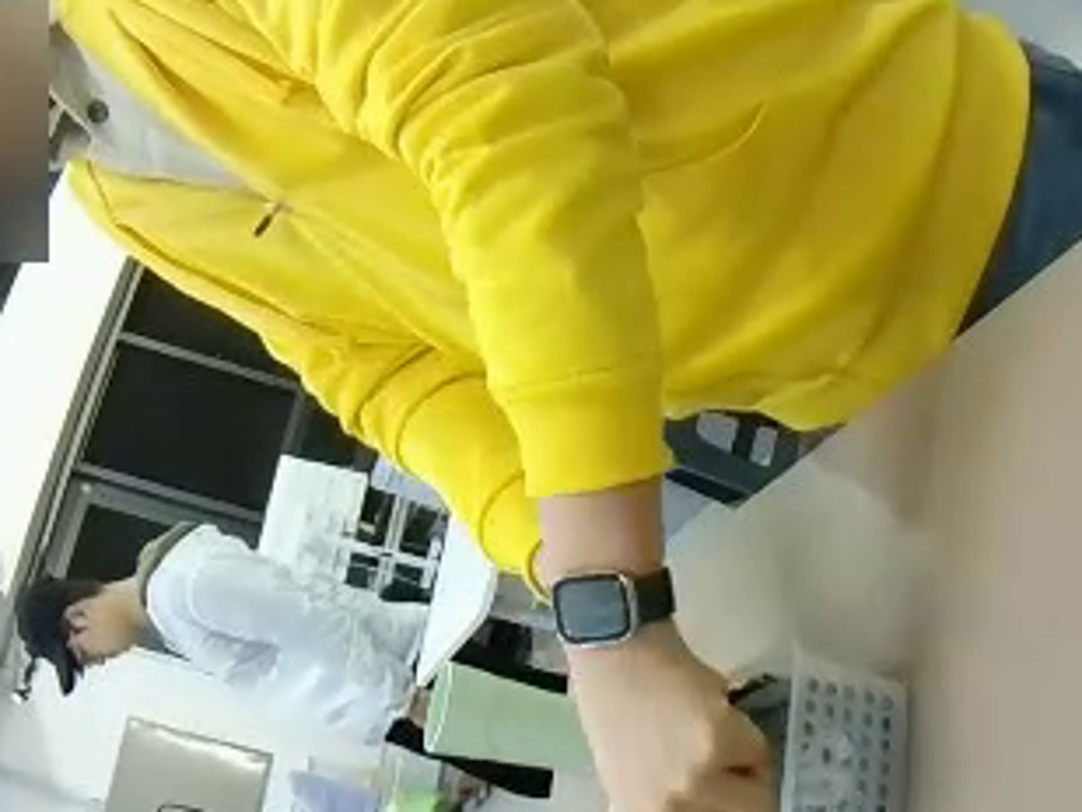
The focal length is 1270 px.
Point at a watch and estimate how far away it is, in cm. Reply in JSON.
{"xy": [600, 607], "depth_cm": 62.5}
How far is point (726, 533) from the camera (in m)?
1.010
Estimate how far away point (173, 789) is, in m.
4.745
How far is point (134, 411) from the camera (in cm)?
531.5
